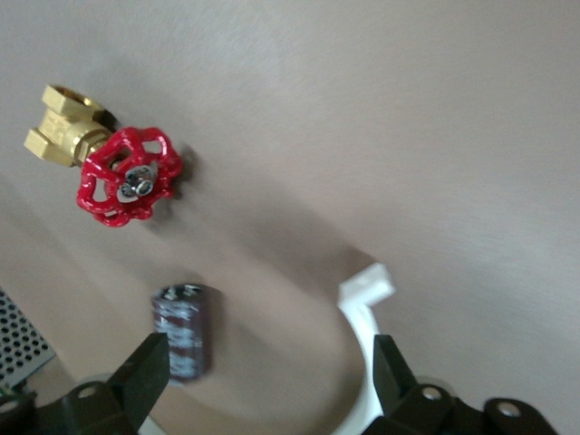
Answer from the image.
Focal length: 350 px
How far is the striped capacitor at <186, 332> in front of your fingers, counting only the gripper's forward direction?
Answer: 11 millimetres
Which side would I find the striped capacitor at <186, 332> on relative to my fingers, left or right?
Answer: Left
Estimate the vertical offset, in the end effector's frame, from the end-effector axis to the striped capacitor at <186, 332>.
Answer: Up: 6 millimetres
